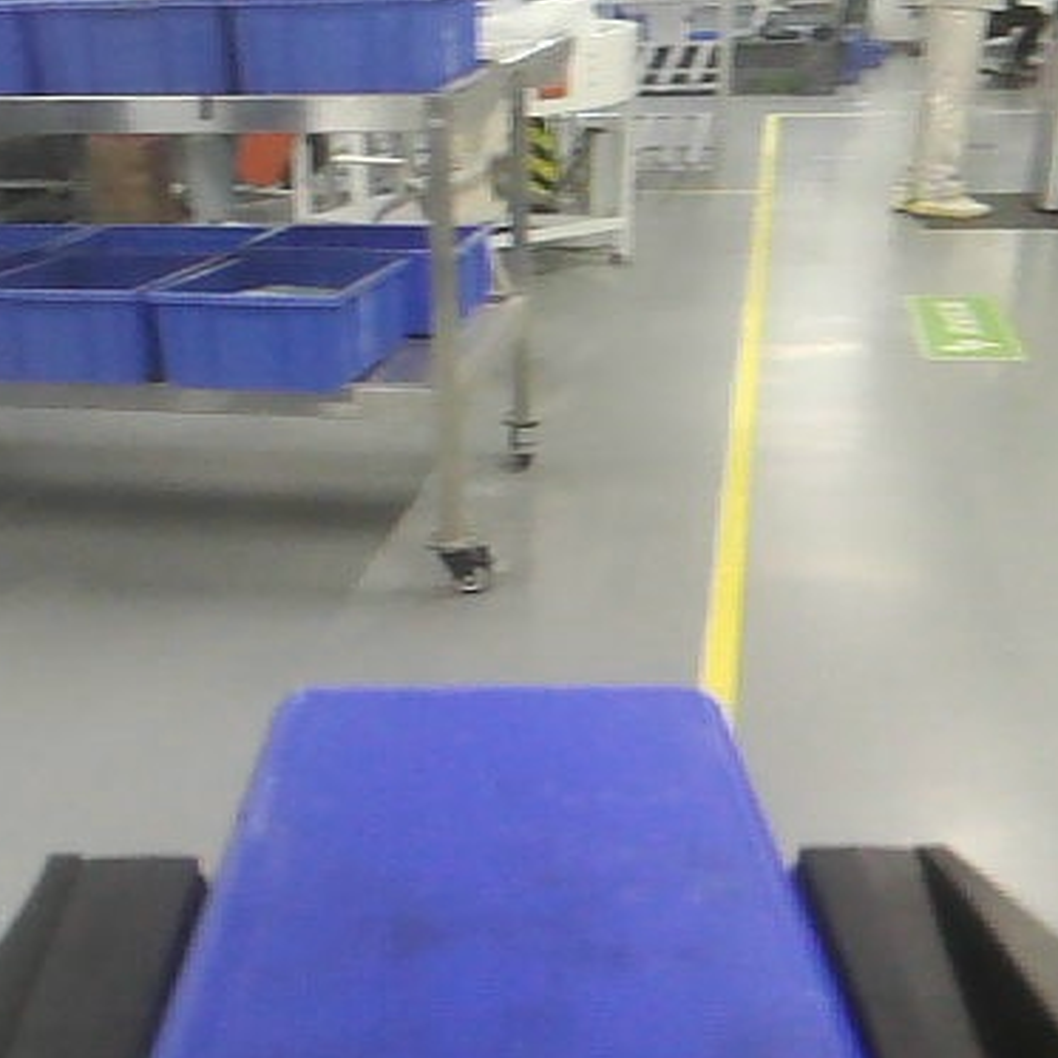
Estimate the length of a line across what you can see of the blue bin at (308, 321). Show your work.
Actual size: about 44.5 cm
Endpoints: (157, 321), (401, 321)
Apparent size = 401 - 157 = 244 px
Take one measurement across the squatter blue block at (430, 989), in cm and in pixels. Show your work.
Actual size: about 4.1 cm
Endpoints: (177, 989), (838, 989)
Apparent size = 838 - 177 = 661 px
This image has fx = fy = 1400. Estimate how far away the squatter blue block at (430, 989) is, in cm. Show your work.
Depth = focal length * actual size / apparent size = 1400 * 4.1 / 661 = 8.7 cm
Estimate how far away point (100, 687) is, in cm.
221.0
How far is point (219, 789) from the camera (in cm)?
192.4
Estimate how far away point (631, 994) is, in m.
0.09
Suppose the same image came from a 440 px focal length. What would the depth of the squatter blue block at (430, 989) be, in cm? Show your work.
Depth = focal length * actual size / apparent size = 440 * 4.1 / 661 = 2.7 cm
